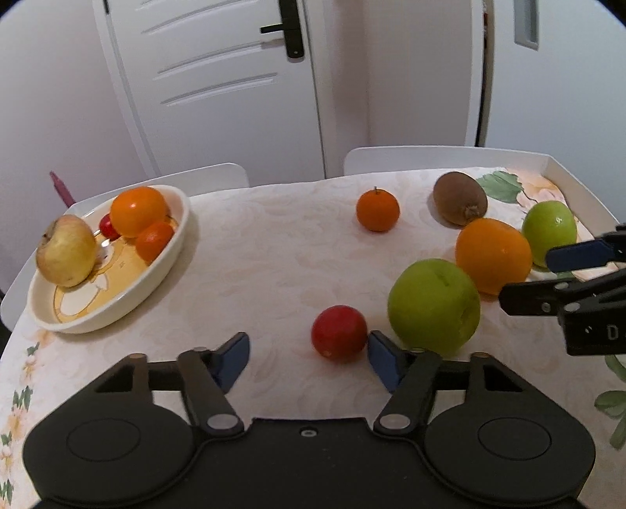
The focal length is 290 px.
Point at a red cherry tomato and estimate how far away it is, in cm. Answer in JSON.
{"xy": [340, 329], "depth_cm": 15.1}
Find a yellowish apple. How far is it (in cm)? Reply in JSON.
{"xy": [66, 257], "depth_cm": 19.5}
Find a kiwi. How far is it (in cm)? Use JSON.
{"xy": [459, 197], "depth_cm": 21.6}
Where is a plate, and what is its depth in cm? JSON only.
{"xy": [120, 281], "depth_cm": 22.4}
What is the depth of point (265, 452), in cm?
5.2
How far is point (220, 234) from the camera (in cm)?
26.0
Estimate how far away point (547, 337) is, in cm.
14.4
